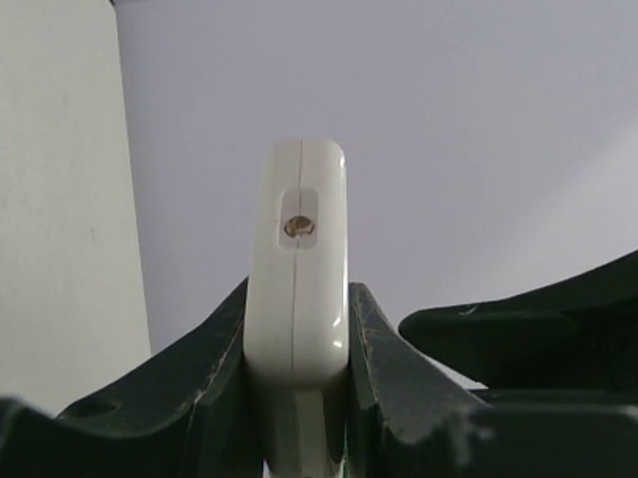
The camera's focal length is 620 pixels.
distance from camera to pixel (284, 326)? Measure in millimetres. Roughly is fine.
Approximately 96 mm
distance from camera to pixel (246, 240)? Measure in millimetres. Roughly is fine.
Approximately 881 mm
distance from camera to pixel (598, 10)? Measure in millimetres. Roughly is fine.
Approximately 943 mm
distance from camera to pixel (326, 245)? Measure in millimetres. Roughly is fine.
Approximately 105 mm
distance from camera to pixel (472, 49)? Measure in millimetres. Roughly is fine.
Approximately 932 mm
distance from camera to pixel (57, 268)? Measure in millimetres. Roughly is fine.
Approximately 552 mm
